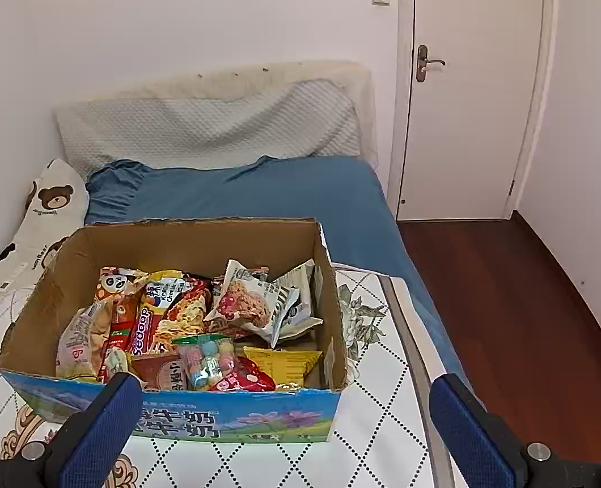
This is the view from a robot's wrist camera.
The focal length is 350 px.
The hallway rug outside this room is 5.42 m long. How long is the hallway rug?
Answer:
5.42 m
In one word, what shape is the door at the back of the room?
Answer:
Rectangular
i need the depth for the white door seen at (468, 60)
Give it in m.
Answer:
1.38 meters
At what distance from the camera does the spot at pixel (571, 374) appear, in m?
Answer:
1.08 meters
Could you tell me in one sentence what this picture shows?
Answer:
An open cardboard box full of packaged snacks sits on a patterned cloth between two gripper fingers, with a blue-covered bed and a white door behind it.
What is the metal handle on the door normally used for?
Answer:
Opening and closing the door
